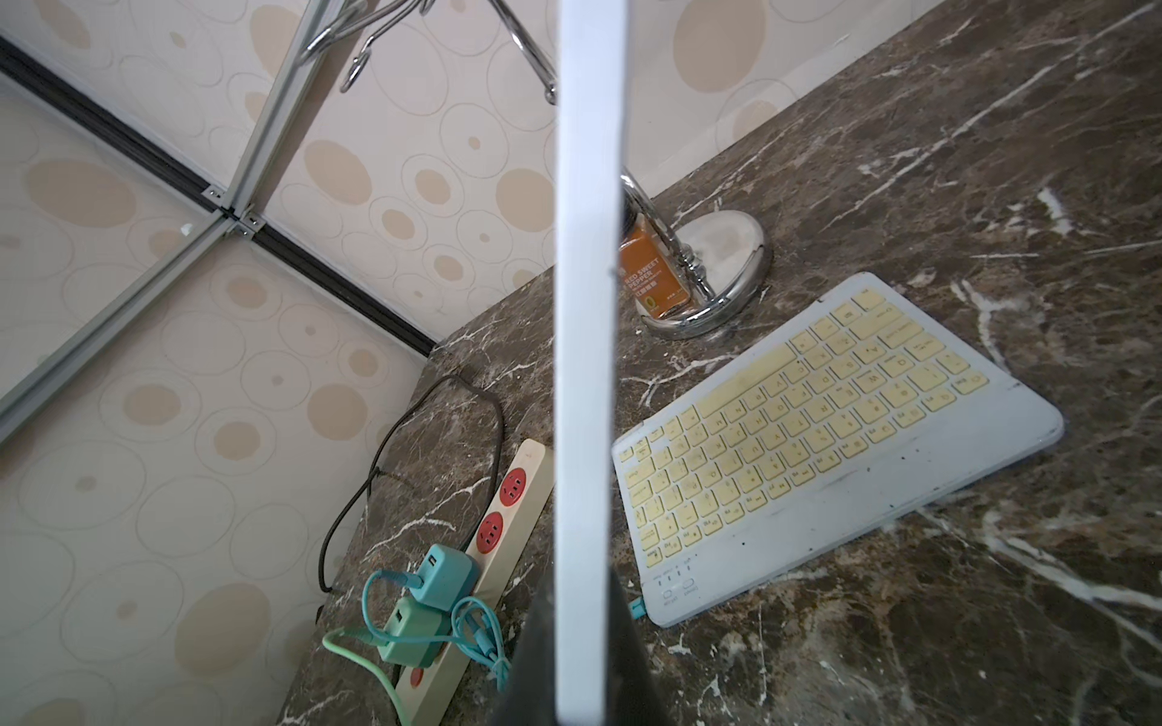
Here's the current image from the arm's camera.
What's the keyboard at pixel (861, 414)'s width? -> 14.9 centimetres
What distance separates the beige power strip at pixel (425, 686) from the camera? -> 34.8 centimetres
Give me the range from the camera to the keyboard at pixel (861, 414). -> 25.3 centimetres
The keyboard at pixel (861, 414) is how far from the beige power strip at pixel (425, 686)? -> 39.6 centimetres
